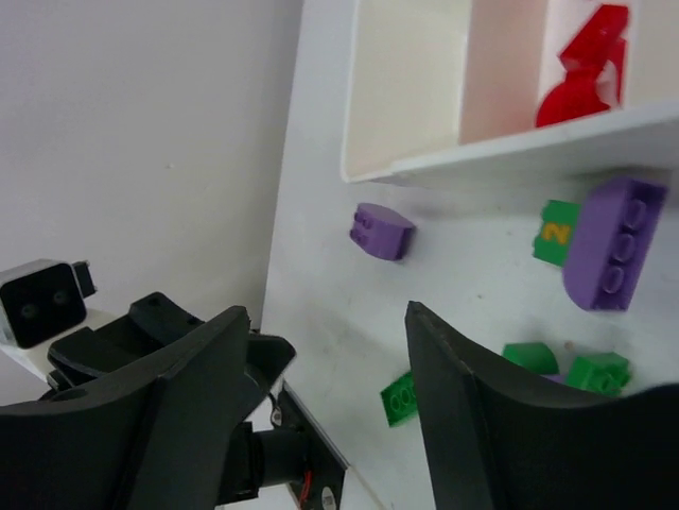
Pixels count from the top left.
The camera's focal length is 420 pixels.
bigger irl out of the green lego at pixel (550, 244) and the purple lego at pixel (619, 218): the purple lego
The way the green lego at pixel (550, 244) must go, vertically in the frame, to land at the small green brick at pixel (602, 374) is down.
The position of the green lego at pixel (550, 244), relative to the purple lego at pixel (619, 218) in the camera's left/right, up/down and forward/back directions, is 0.014 metres left, 0.011 metres down and 0.032 metres forward.
